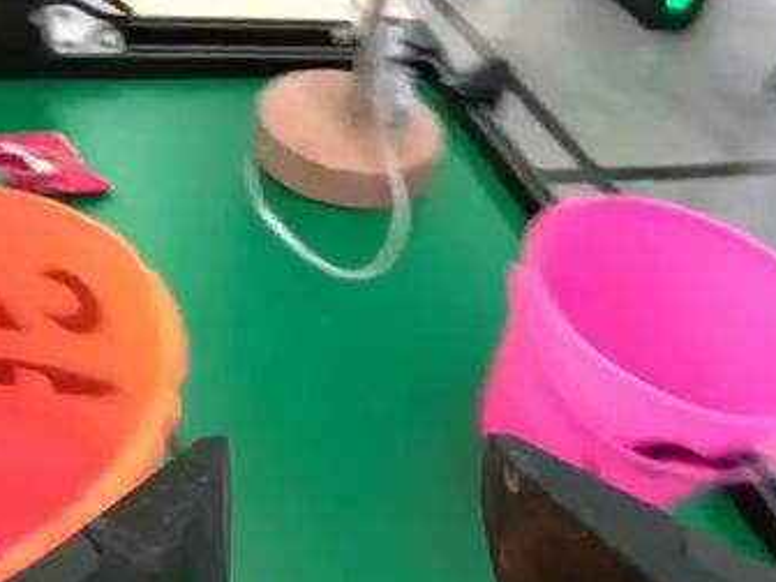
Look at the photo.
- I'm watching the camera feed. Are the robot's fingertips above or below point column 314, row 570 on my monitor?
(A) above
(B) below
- (A) above
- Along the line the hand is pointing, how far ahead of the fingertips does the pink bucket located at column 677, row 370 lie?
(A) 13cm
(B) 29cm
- (B) 29cm
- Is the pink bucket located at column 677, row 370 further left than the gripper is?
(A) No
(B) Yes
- (A) No
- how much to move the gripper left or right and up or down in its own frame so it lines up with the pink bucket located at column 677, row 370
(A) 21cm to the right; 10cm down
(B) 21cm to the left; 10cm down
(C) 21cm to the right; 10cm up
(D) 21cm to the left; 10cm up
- (A) 21cm to the right; 10cm down
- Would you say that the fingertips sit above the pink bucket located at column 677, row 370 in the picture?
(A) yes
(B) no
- (B) no
